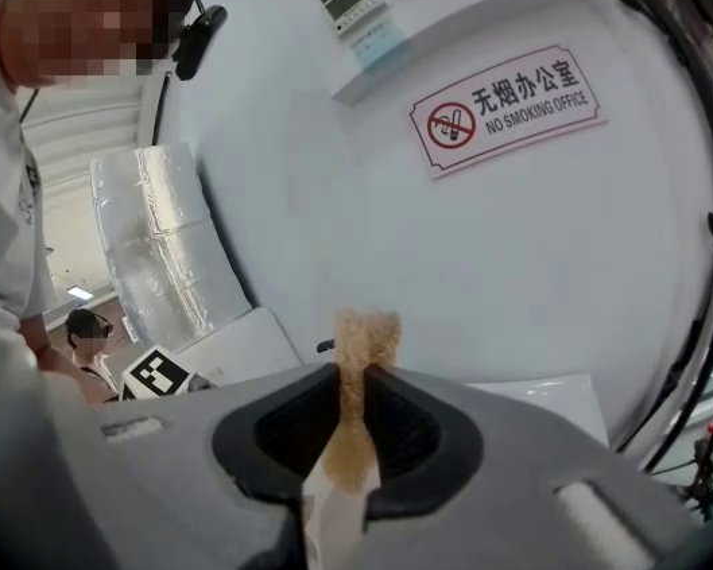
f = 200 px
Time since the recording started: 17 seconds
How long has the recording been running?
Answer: The recording has been running for 17 seconds.
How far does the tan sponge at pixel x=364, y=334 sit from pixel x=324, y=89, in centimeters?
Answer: 41.3
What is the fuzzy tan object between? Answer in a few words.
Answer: The black gripper jaws
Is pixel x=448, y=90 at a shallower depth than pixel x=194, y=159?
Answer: Yes.
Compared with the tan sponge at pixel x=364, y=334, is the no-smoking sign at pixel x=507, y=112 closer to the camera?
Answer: No.
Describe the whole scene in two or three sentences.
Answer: A gripper with black tips holds a fuzzy tan piece in front of a large white surface that has a no-smoking office sign in Chinese and English. On the left, a person in a white top is close to the camera, and another person with dark hair or headwear is farther back. A shiny, plastic-wrapped white item stands near the left side, and a black-and-white square marker is below it.
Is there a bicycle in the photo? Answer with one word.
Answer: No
